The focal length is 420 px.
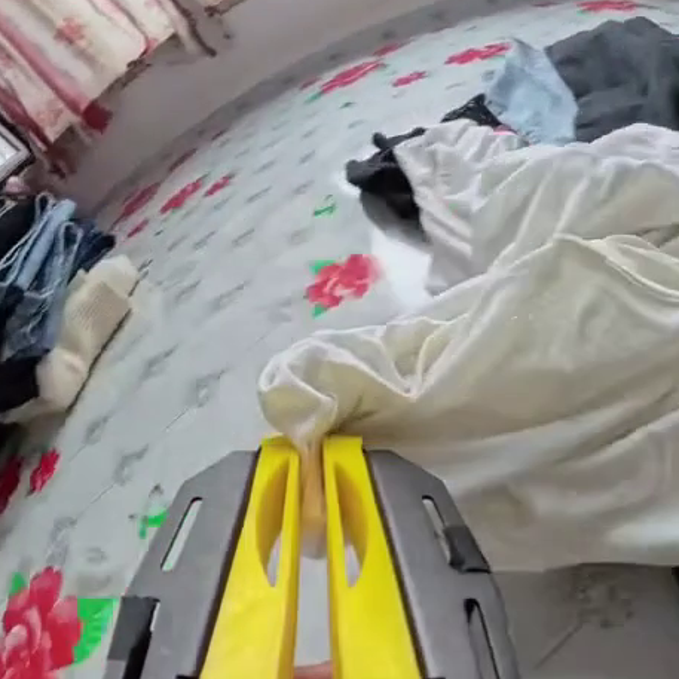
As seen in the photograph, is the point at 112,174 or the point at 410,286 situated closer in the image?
the point at 410,286

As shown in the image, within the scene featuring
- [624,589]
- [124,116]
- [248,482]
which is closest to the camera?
[248,482]

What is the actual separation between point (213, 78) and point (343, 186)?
139.7 cm

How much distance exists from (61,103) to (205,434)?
6.166ft

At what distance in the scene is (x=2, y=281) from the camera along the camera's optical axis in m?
0.540

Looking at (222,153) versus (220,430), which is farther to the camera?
(222,153)

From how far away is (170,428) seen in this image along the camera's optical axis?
0.435 metres

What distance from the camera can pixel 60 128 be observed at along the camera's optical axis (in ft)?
5.043

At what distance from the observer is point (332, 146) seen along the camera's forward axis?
797 millimetres

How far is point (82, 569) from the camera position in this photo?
34.9cm

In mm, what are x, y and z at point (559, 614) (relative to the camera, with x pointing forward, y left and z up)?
(182, -129, -143)

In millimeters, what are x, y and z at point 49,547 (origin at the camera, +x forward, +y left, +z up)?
(403, 372, -246)

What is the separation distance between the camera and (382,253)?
0.468 m

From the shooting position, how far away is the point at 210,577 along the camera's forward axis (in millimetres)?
66

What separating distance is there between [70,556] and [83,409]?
275 mm

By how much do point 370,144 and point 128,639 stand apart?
778 millimetres

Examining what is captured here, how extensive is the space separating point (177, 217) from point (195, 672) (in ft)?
3.532

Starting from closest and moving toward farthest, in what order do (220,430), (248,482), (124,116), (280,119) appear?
(248,482) → (220,430) → (280,119) → (124,116)

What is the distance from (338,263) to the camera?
495mm

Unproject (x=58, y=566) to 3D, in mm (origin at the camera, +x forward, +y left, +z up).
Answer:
(369, 333, -251)

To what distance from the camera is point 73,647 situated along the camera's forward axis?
28.0 cm

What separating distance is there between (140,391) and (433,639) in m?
0.549

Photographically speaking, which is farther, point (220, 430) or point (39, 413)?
point (39, 413)
